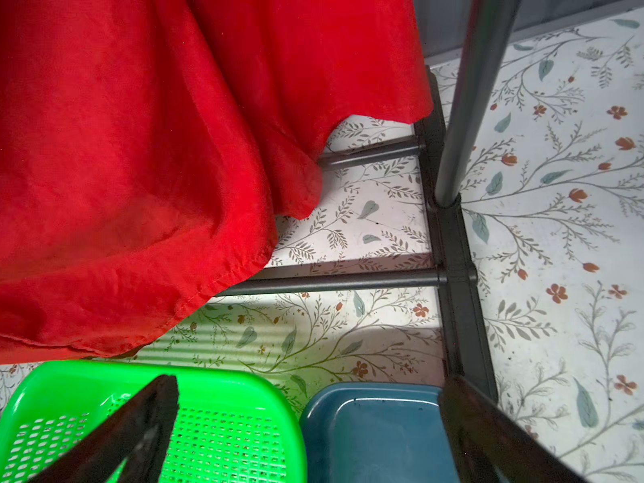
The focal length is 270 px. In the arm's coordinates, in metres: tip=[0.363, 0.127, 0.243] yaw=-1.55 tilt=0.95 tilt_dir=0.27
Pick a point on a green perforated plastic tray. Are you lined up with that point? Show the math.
Green perforated plastic tray: at (236, 438)
Spot straight below the gripper: (371, 382)
Error right in the image ≈ -0.169 m
Error up in the image ≈ -0.058 m
Image right, in the arm's axes = (cos(yaw), sin(yaw)) = (cos(-1.55), sin(-1.55)) = (0.021, -1.000)
Image up, in the arm's axes = (-sin(yaw), cos(yaw)) = (1.000, 0.021)
Move = error right · image right + error up · image up = -0.169 · (0.021, -1.000) + (-0.058) · (1.000, 0.021) = (-0.062, 0.168) m
Goal = tip + move = (0.363, 0.127) + (-0.062, 0.168) = (0.301, 0.295) m
Length of the move = √((-0.062)² + 0.168²) = 0.179 m
Lined up (within 0.02 m)? 0.179 ≥ 0.02, so no
